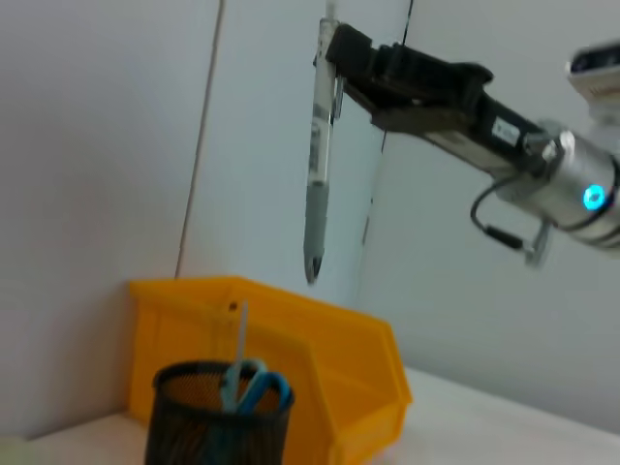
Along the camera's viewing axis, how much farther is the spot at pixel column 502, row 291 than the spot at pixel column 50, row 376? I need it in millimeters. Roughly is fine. 359 millimeters.
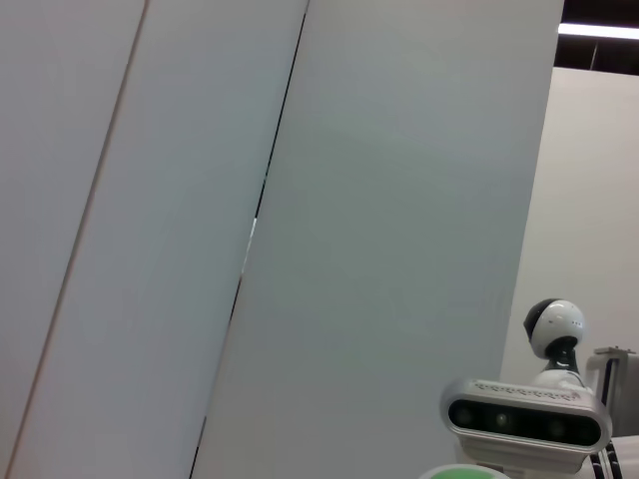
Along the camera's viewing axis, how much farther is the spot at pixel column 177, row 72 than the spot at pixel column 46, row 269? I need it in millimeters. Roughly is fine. 129 millimeters.
